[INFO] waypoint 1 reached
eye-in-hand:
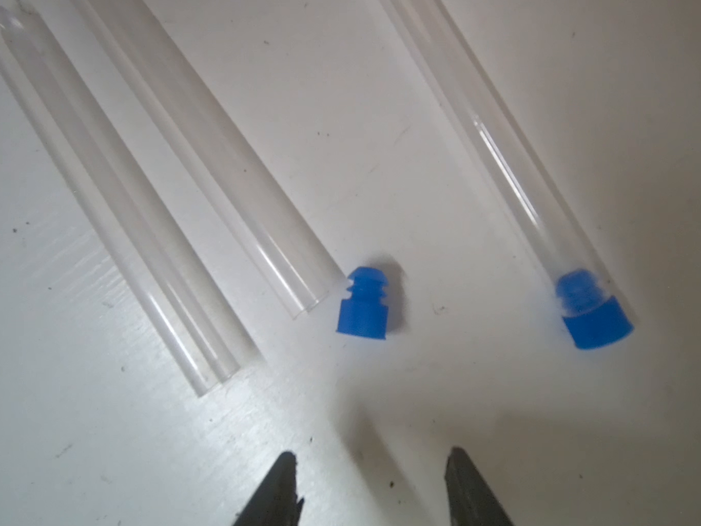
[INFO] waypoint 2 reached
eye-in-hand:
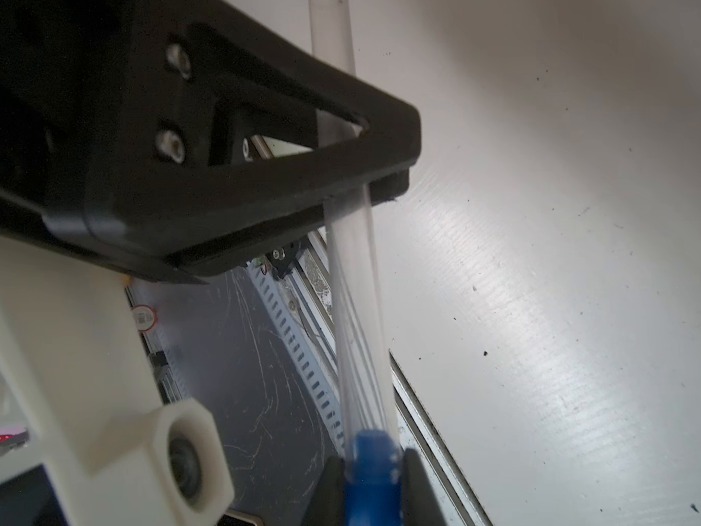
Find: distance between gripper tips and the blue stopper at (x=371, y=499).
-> 0.015 metres
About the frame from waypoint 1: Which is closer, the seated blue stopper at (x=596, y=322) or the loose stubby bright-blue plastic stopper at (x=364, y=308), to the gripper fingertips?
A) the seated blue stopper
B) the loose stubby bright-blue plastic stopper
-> B)
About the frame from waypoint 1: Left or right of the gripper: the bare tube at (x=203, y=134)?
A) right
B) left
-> B)
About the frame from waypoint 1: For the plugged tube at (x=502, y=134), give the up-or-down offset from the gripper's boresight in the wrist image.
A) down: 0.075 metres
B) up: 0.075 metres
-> B)
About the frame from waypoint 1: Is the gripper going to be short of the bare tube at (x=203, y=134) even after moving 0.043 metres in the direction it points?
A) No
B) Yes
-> B)
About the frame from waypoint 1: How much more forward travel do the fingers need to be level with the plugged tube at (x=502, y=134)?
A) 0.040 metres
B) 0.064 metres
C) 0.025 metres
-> B)
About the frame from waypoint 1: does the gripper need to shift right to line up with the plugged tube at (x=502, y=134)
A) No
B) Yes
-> B)
